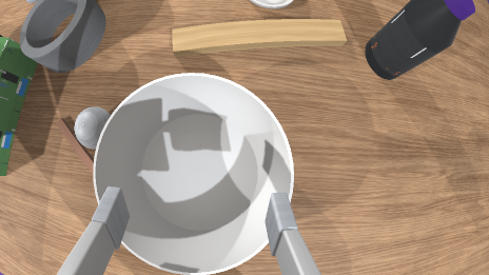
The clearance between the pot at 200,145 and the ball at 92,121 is 0.9 inches.
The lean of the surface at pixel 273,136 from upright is 11 deg.
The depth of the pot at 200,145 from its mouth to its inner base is 2.2 inches.
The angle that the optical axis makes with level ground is 83 deg.
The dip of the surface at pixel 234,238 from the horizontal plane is 73 deg.
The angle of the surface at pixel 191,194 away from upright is 90 deg.
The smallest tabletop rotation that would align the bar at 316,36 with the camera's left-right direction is 6 deg.
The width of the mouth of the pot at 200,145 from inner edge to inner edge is 5.3 inches.
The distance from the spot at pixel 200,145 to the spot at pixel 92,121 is 3.8 inches.
